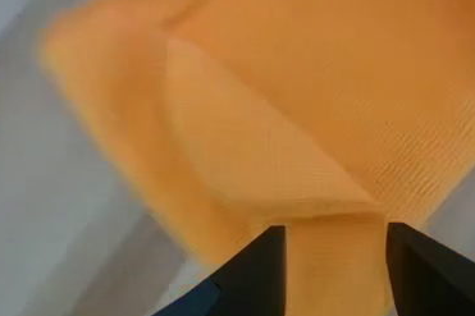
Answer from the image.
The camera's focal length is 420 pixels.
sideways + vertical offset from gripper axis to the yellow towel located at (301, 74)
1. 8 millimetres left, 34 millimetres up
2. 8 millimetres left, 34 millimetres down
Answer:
1.
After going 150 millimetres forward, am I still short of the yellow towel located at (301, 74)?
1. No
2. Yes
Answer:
1.
